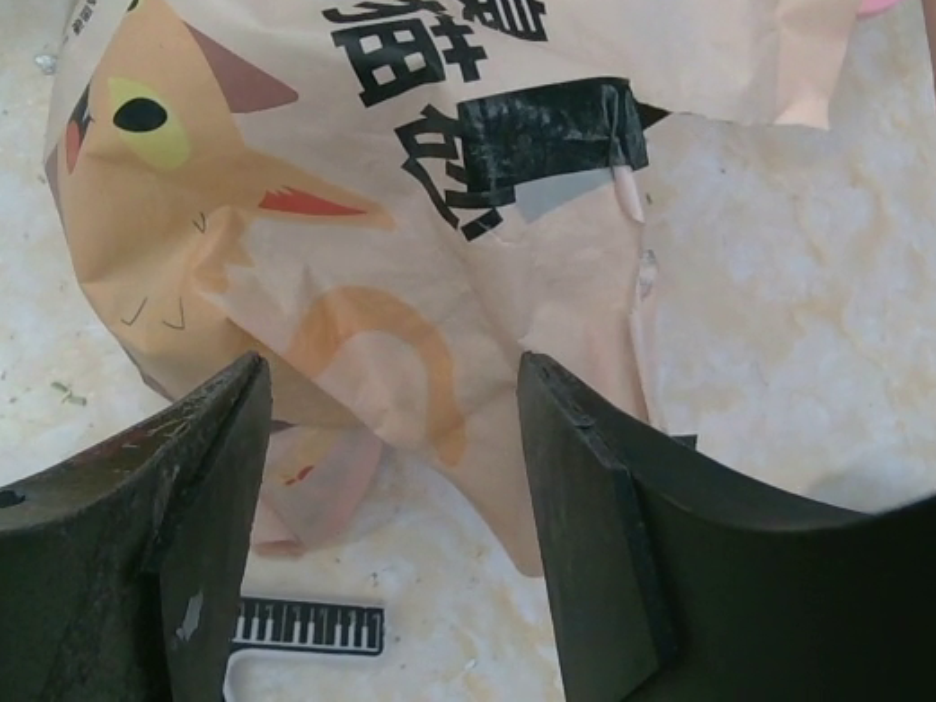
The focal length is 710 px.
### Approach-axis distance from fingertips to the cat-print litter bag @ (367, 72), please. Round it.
Close to 3 centimetres.

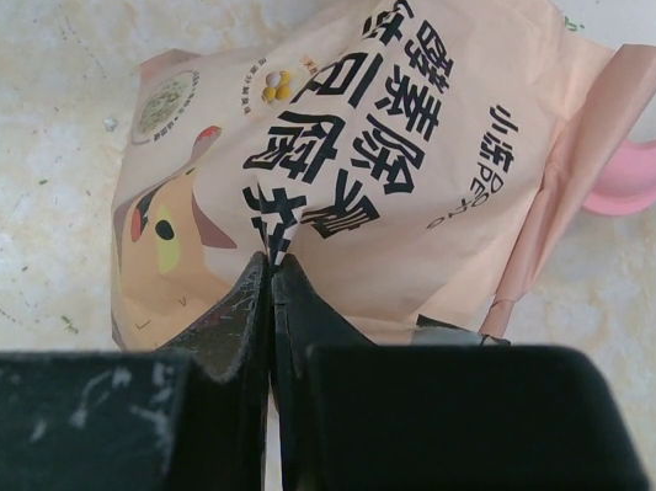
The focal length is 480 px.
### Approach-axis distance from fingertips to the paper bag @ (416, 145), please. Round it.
Close to 3 centimetres.

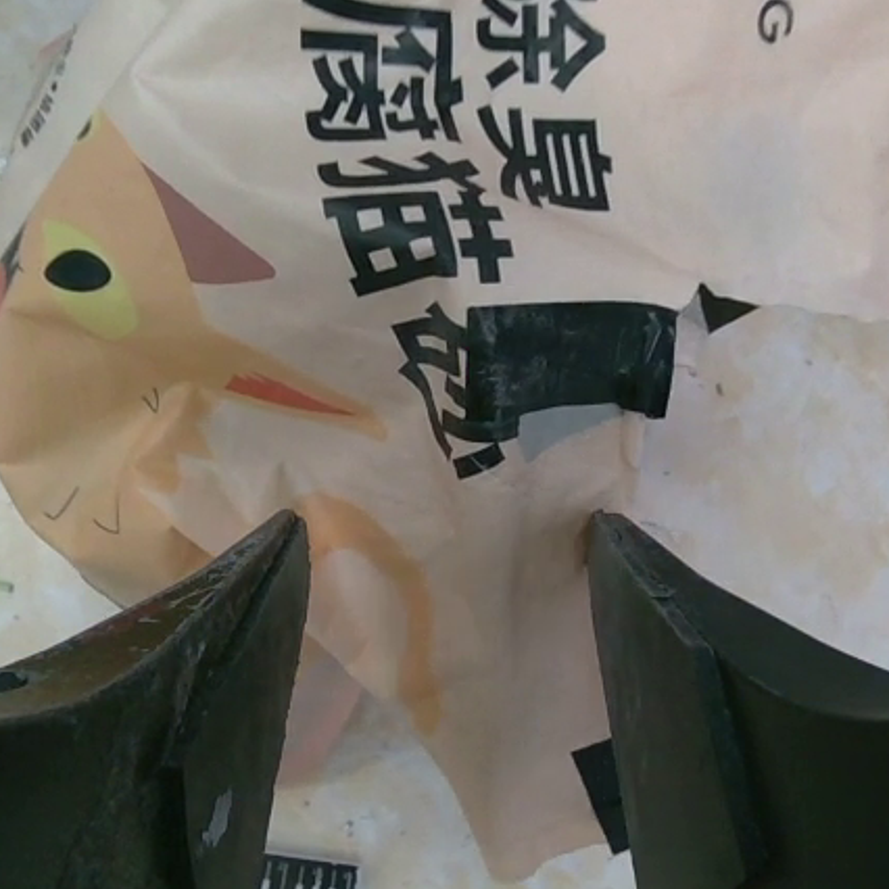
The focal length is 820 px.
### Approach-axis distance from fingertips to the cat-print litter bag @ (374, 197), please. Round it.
Close to 3 centimetres.

